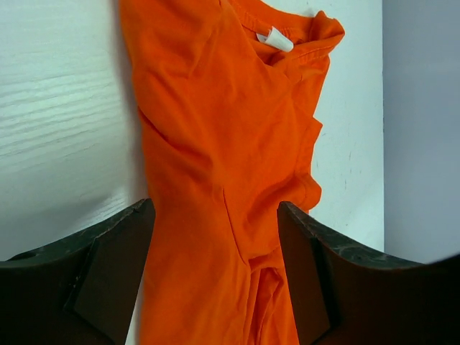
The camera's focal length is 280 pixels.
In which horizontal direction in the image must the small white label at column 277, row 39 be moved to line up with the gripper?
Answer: Left
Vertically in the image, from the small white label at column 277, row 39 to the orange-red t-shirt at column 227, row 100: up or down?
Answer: Down
